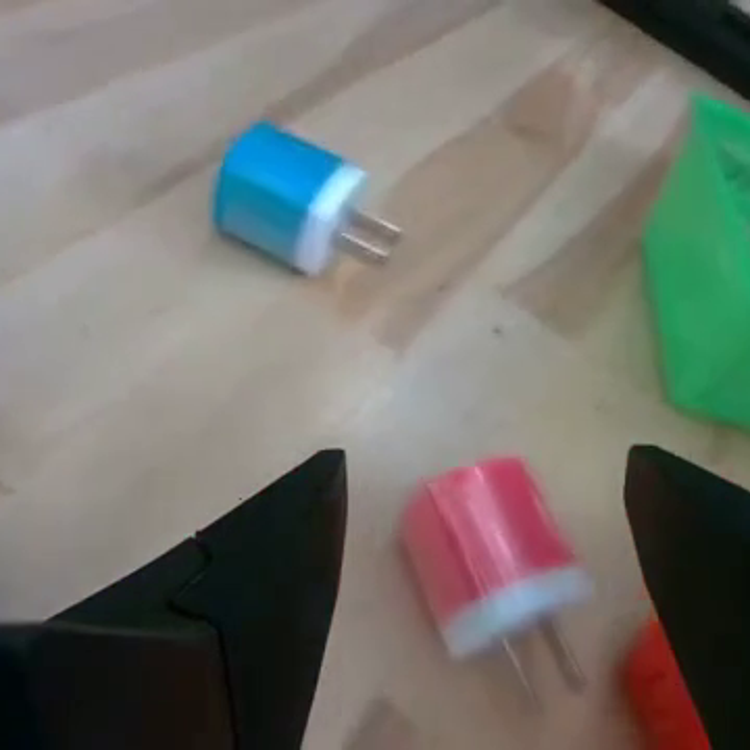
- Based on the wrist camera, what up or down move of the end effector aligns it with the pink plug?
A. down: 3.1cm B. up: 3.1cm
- A
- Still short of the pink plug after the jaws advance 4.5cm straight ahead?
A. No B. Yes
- A
